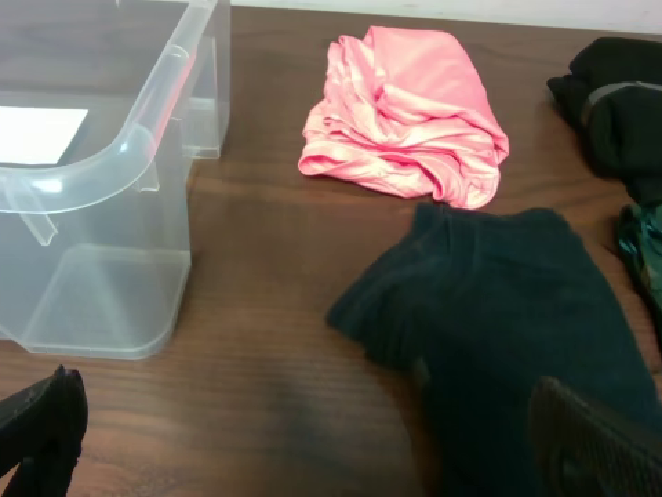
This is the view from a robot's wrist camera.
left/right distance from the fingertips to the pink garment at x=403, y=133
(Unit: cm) Right: 6.8 cm.
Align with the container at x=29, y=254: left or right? Left.
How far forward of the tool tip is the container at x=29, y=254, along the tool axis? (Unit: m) 0.068 m.
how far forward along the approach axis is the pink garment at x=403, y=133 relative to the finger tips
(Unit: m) 0.256 m.
